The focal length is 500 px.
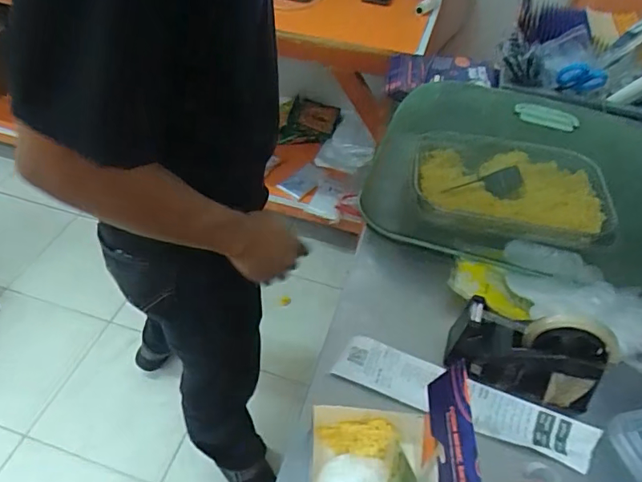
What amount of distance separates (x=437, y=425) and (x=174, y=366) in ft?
3.666

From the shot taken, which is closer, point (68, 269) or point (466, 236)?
point (466, 236)

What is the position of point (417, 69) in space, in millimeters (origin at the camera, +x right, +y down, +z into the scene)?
(195, -349, 1019)

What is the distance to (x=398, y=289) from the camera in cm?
68.7

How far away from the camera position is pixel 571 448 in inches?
21.05

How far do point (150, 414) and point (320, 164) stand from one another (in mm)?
999

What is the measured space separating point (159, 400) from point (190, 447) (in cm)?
17.9

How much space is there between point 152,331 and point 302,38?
841mm

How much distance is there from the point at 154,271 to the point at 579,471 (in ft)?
1.861

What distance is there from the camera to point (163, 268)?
2.296ft

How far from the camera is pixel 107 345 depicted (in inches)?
59.26

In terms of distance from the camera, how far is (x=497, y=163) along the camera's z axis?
0.825 metres

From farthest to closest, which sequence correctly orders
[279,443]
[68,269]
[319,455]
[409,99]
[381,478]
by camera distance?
[68,269] → [279,443] → [409,99] → [319,455] → [381,478]

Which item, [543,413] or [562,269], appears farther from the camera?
[562,269]

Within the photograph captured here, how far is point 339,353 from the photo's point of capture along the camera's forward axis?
0.599 metres

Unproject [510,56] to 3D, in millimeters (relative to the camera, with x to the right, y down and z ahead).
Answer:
(326, -317, 866)

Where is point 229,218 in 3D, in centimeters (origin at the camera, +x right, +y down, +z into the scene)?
(-10.3, -2.5, 55.6)

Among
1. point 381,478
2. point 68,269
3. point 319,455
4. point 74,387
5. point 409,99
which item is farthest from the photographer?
point 68,269

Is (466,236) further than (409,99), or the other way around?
(409,99)

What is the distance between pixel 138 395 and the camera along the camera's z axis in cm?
139.1

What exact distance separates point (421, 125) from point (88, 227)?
4.802ft

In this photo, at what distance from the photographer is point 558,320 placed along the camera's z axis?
0.534 meters

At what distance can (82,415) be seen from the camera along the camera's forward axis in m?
1.393
